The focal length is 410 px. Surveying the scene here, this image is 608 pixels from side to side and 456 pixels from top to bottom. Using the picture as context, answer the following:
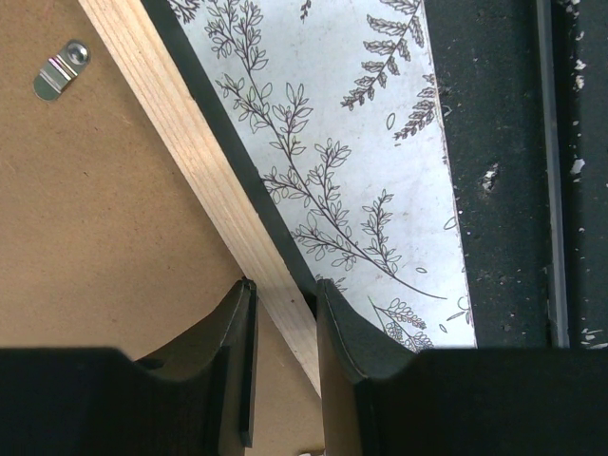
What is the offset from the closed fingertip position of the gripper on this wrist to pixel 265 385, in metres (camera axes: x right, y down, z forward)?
(-0.011, 0.048, 0.028)

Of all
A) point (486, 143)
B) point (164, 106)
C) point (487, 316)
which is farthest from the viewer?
point (487, 316)

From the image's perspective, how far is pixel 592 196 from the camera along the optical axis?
13.5cm

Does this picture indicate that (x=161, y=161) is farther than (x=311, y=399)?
No

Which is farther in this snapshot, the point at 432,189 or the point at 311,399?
the point at 311,399

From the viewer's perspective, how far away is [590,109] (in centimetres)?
12.4

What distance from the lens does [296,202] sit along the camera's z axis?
0.146m

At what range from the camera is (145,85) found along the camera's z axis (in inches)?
4.52

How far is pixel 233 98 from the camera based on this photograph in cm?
13.1

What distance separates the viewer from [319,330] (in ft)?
0.417

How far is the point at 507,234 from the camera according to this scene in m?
0.153

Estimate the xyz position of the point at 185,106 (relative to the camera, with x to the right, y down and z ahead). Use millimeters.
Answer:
(-34, -35, 116)

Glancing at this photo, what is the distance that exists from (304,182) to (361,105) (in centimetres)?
3.2

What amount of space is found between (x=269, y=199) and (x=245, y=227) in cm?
1.8

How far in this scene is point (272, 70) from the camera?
0.415ft

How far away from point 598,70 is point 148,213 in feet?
0.479

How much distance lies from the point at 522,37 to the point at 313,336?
119 millimetres

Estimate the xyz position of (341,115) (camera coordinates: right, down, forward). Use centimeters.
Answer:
(1.2, -3.6, 13.1)

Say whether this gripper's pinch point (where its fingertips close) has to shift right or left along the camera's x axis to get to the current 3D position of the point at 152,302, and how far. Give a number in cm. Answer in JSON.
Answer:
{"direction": "left", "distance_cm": 5.4}

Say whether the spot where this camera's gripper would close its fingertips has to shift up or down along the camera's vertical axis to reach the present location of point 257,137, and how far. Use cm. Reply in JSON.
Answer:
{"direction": "up", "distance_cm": 5.1}

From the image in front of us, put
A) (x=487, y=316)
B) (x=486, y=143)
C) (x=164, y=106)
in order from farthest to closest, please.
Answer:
(x=487, y=316), (x=486, y=143), (x=164, y=106)

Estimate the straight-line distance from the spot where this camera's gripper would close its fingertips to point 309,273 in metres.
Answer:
0.012

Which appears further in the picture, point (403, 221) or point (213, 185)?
point (403, 221)

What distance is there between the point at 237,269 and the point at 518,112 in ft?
0.353

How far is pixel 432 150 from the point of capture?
134 mm

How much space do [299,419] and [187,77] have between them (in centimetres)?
15.2

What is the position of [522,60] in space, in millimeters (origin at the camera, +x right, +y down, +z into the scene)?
(66, -51, 125)
